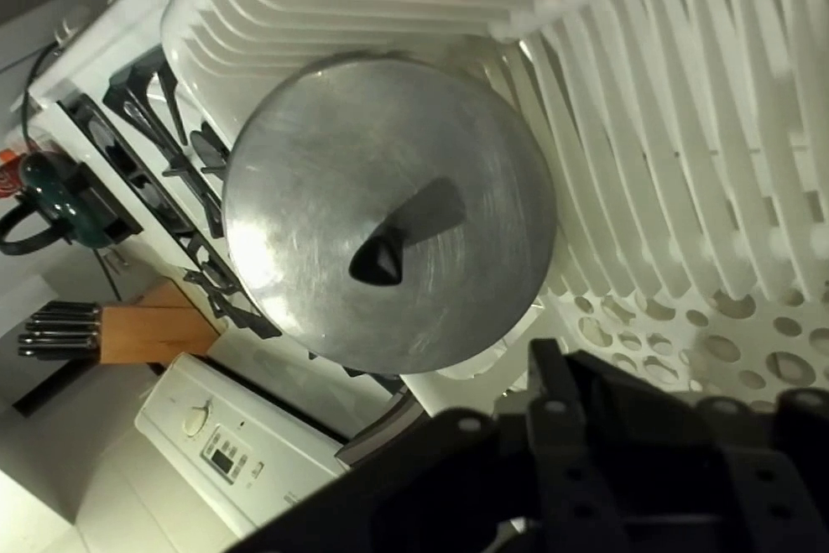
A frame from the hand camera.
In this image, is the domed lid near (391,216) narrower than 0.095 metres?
Nope.
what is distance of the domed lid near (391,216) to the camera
The camera is 277 millimetres from the domed lid near (391,216).
